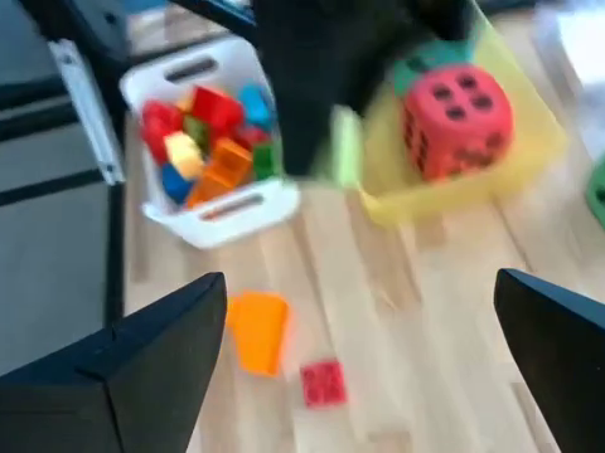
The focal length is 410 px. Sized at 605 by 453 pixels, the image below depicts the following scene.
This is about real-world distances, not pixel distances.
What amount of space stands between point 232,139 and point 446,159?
0.215 m

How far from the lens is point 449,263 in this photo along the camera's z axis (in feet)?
1.212

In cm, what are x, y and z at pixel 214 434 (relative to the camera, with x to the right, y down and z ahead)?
(-7.0, 16.9, 33.8)

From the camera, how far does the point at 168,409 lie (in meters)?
0.077

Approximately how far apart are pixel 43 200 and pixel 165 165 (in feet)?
4.679

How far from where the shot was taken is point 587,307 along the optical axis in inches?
3.03

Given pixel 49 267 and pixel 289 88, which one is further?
pixel 49 267

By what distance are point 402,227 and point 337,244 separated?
0.066 metres

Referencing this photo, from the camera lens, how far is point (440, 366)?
0.331 m

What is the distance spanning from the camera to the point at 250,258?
1.334 feet

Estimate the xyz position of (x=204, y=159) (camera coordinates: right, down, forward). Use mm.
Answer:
(-97, -68, 420)

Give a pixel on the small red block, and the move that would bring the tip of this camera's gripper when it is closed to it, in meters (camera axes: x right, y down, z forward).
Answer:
(323, 380), offset (-0.001, 0.105, 0.219)

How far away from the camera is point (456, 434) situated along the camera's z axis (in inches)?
12.09

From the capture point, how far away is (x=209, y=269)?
408 mm

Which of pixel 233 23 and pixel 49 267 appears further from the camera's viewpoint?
pixel 49 267

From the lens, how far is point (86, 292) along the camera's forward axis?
1.377 metres

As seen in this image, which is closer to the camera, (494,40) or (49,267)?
(494,40)

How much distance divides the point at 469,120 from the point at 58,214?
5.223ft
